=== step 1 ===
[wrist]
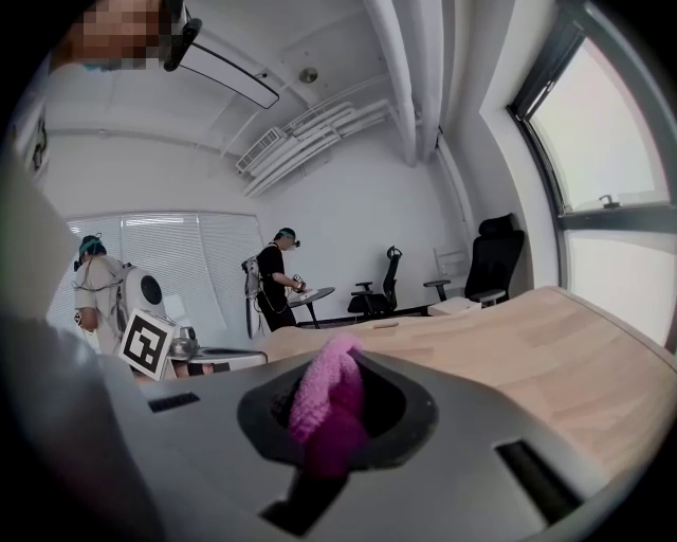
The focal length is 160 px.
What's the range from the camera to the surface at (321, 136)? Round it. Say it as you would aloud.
One hundred eighty centimetres
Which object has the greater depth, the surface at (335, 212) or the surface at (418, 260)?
The surface at (335, 212)
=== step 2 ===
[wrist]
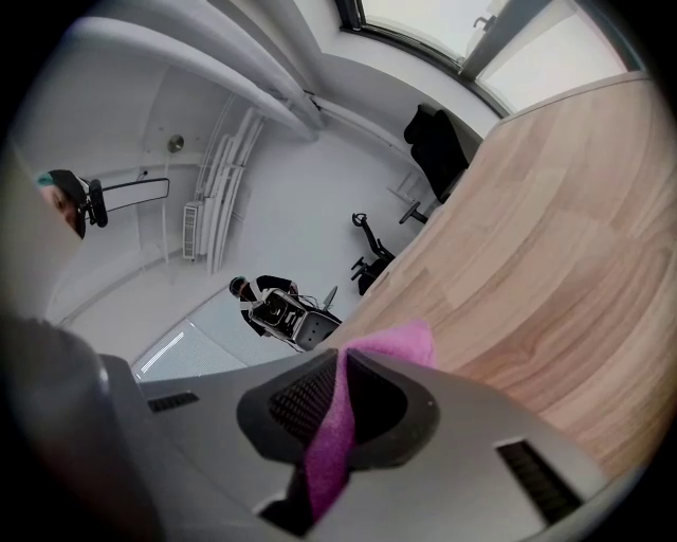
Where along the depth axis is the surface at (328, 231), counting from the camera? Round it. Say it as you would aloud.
Two hundred twelve centimetres
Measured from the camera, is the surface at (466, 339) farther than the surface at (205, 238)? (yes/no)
No
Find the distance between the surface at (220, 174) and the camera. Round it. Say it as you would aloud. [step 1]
Two hundred one centimetres
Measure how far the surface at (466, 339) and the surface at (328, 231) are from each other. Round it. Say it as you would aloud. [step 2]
Two hundred ten centimetres
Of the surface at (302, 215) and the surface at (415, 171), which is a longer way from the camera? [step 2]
The surface at (302, 215)
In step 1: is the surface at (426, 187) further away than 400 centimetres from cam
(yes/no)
No
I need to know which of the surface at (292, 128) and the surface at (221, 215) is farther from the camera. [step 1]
The surface at (221, 215)
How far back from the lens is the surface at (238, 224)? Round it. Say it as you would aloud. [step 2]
Two hundred thirty-seven centimetres
